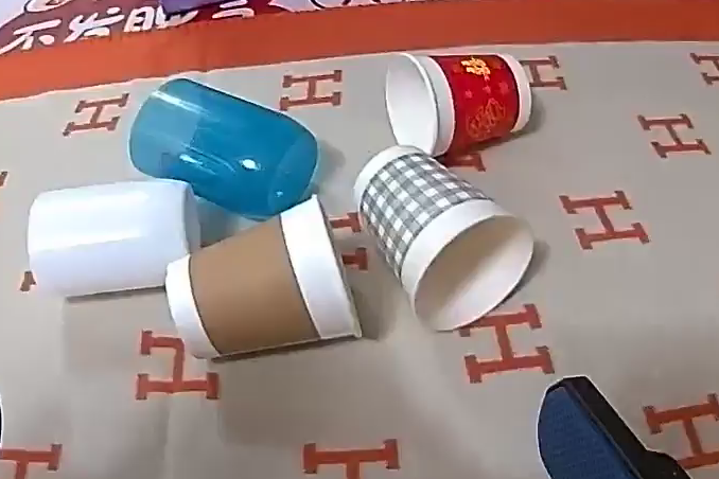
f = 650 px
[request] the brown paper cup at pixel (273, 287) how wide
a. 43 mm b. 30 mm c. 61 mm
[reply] c
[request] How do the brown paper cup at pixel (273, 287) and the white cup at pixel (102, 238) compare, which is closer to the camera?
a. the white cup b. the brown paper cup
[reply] b
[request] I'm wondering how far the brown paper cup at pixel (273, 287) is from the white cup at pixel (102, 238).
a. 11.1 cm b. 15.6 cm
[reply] a
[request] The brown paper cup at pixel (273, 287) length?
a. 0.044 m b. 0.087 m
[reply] b
